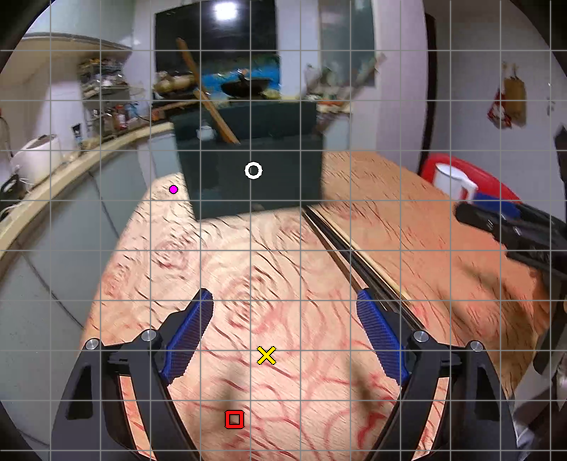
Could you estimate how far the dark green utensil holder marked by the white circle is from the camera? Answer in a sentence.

From where the picture was taken, the dark green utensil holder marked by the white circle is about 29.4cm away.

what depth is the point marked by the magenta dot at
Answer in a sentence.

The distance from the camera to the point marked by the magenta dot is 44.3cm.

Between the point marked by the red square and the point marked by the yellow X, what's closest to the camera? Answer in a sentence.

Of the point marked by the red square and the point marked by the yellow X, nearest the camera position is the point marked by the red square.

